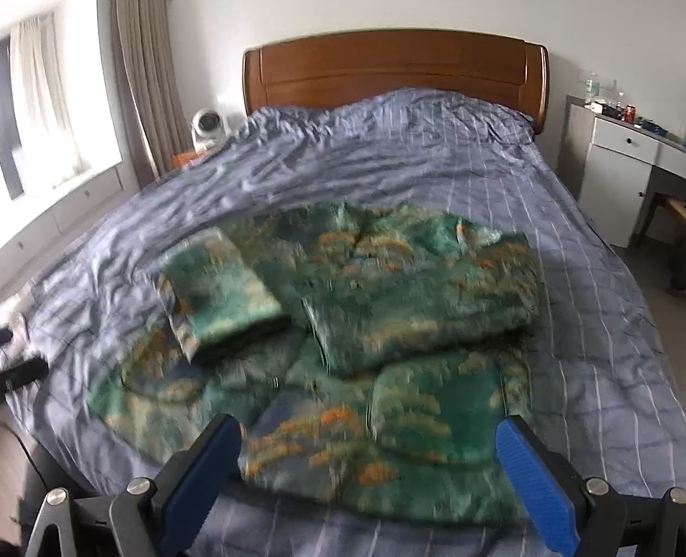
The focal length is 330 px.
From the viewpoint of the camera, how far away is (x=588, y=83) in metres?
1.33

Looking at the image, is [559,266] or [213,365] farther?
[559,266]

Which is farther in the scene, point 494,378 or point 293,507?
point 494,378

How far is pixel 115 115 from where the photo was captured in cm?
180.0

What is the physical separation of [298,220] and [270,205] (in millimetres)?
159

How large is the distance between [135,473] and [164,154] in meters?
2.51

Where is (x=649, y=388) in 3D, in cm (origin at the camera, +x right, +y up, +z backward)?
(40.4, -13.0, -28.1)

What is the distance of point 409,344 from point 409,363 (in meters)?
0.02

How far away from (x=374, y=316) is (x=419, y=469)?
200mm

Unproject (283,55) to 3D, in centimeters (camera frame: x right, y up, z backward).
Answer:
(-39.3, 141.5, -173.7)

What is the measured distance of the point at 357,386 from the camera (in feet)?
1.05

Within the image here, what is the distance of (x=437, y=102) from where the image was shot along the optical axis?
1.42 meters

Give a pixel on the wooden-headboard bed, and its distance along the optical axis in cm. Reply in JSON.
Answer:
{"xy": [395, 65], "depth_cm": 160.5}

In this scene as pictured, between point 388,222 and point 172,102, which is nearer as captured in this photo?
point 388,222

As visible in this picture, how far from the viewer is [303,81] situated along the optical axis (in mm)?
1795

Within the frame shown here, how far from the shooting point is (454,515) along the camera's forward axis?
0.656ft

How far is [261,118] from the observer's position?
1.66 metres

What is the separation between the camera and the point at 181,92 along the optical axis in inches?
86.12
